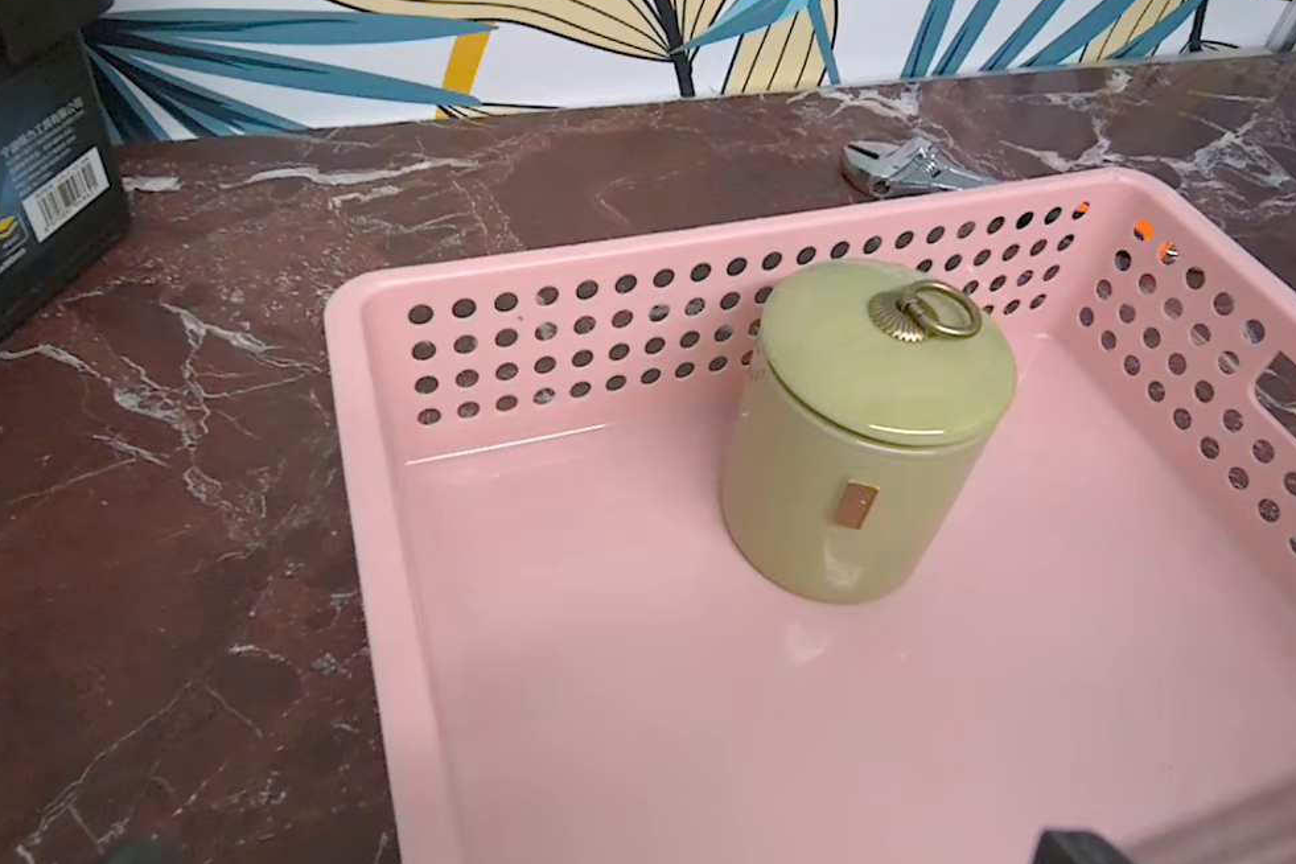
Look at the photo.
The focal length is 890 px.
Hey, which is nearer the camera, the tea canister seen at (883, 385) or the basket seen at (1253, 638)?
tea canister

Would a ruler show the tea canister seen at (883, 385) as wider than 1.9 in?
yes

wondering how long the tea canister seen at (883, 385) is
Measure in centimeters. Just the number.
11.0

